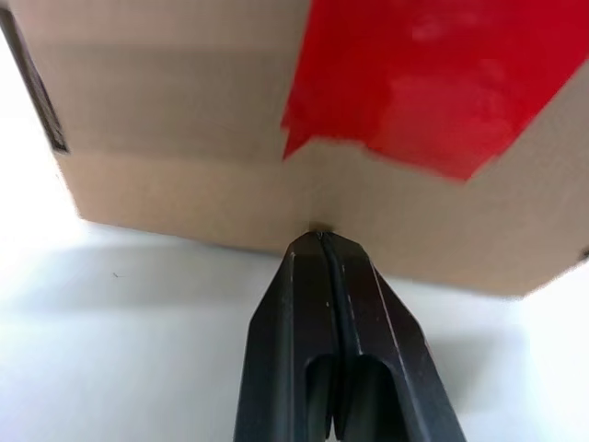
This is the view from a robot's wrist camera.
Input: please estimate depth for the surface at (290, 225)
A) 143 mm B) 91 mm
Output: B
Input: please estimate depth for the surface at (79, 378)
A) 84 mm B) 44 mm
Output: A
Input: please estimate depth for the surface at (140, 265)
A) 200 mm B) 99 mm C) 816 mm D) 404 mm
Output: B
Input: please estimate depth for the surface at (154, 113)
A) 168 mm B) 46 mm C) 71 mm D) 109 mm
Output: C
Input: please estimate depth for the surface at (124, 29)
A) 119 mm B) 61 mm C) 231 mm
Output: B
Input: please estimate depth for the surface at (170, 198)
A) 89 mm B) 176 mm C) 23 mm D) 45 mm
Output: A
